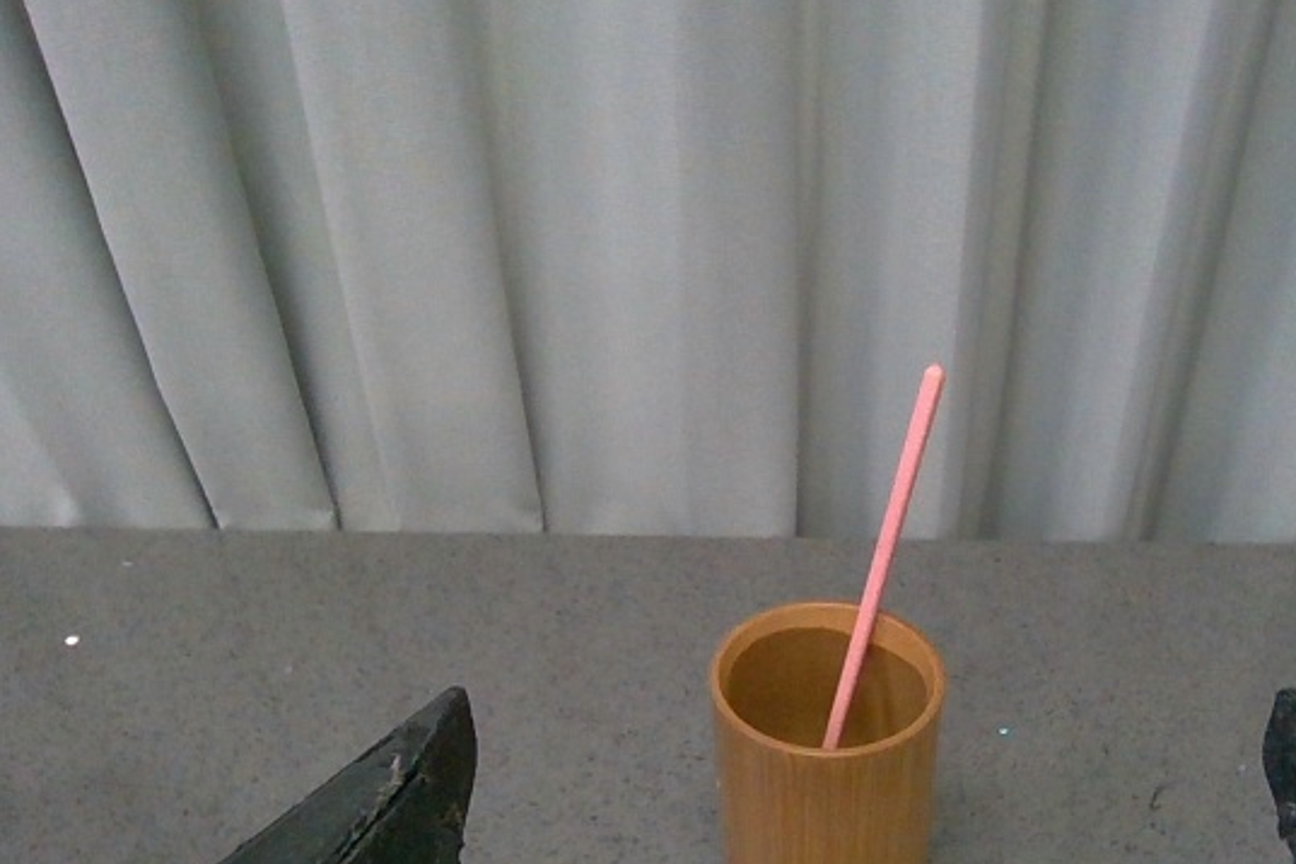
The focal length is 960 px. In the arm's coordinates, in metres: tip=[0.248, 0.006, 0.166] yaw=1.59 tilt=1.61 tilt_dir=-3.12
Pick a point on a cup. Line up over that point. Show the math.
Cup: at (824, 824)
Going straight down, the gripper lands: below the image
Gap right in the image ≈ 0.004 m
Gap up in the image ≈ 0.155 m
Image right, in the arm's axes = (cos(yaw), sin(yaw)) = (cos(1.59), sin(1.59)) = (-0.019, 1.000)
Image up, in the arm's axes = (-sin(yaw), cos(yaw)) = (-1.000, -0.019)
Move = gap right × image right + gap up × image up = 0.004 × (-0.019, 1.000) + 0.155 × (-1.000, -0.019) = (-0.155, 0.001) m
Goal = tip + move = (0.248, 0.006) + (-0.155, 0.001) = (0.093, 0.007) m
Distance to move = √((-0.155)² + 0.001²) = 0.155 m
Lined up to begin with (within 0.02 m)? 0.155 ≥ 0.02, so no
